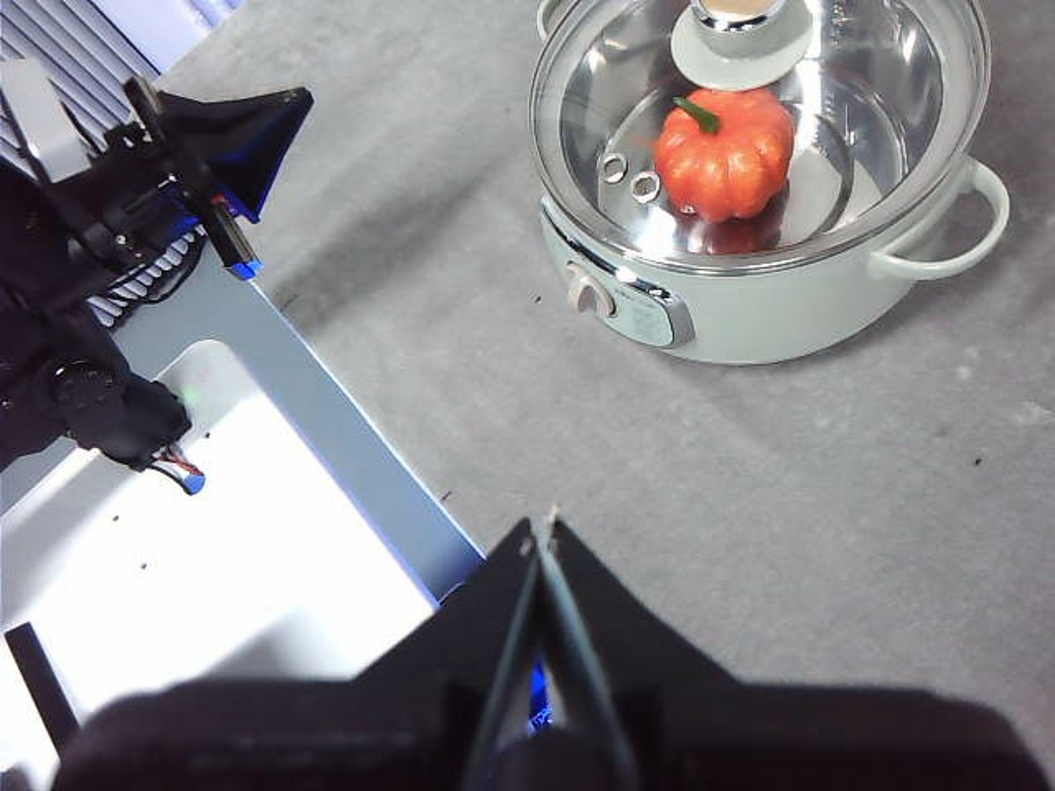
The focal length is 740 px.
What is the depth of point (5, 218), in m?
0.366
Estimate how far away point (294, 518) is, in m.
0.529
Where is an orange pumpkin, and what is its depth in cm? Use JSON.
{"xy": [727, 144], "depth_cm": 42.6}
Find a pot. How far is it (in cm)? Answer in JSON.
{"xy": [884, 94], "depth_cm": 44.9}
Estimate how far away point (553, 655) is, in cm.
10.8
